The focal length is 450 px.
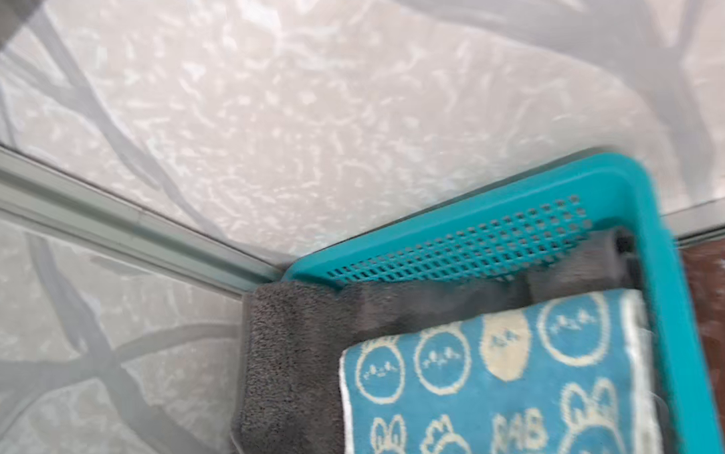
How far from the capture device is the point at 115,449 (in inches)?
14.91

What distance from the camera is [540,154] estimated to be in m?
0.307

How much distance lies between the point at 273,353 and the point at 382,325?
0.307ft

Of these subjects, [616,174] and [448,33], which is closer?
[448,33]

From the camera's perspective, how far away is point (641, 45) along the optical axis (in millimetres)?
225

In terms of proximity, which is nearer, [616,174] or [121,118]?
[616,174]

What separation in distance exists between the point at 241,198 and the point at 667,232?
0.311m

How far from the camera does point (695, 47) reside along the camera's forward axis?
219 millimetres

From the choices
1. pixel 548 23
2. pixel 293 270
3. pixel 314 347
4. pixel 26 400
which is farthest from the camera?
pixel 293 270

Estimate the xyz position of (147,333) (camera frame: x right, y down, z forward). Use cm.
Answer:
(-16.8, 8.2, 41.5)

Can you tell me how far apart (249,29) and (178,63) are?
0.166 ft

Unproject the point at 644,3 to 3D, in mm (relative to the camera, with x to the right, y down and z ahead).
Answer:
(143, -107, 205)

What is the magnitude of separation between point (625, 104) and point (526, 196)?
0.087m

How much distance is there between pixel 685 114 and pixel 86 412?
460 mm

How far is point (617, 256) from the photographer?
0.871ft

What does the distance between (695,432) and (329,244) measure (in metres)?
0.325

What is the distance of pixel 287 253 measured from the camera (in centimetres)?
46.2

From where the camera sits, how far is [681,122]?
0.264 m

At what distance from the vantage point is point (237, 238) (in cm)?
44.0

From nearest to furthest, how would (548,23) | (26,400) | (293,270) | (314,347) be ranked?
(548,23) < (26,400) < (314,347) < (293,270)

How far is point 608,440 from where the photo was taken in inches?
9.19

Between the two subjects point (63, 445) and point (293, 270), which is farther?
point (293, 270)

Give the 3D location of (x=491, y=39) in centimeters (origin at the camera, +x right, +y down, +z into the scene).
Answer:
(7.1, -9.5, 23.8)
